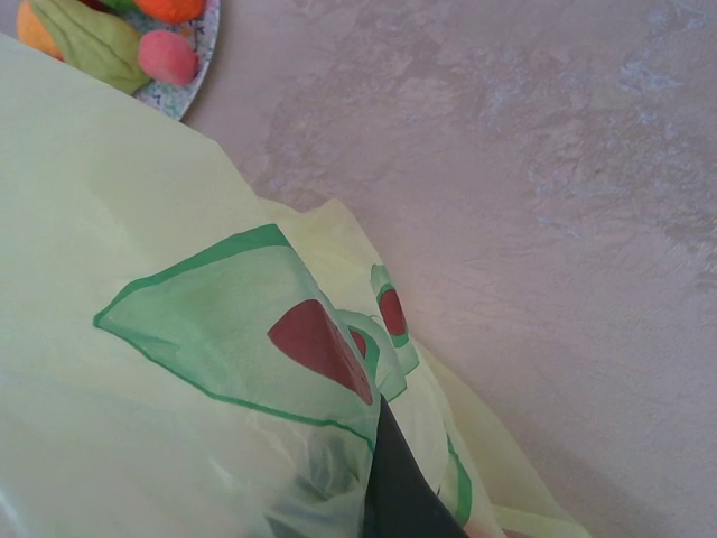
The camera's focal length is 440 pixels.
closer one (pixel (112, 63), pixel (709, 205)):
pixel (709, 205)
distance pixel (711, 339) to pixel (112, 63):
0.439 metres
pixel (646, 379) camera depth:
0.219 metres
